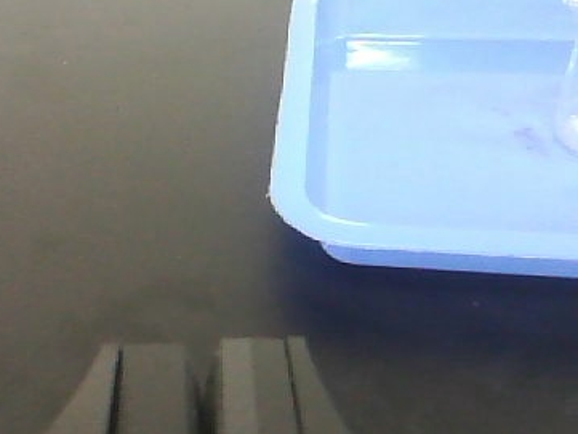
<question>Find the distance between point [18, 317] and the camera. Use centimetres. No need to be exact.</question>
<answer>around 31 cm</answer>
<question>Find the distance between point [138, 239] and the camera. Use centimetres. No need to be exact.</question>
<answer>around 34 cm</answer>
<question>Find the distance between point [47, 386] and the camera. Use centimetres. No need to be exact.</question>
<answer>around 28 cm</answer>
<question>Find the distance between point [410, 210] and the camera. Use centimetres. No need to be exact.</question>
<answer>around 36 cm</answer>
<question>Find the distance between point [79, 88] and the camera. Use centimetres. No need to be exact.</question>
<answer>around 45 cm</answer>
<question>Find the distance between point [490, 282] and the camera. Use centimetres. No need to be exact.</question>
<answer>around 33 cm</answer>
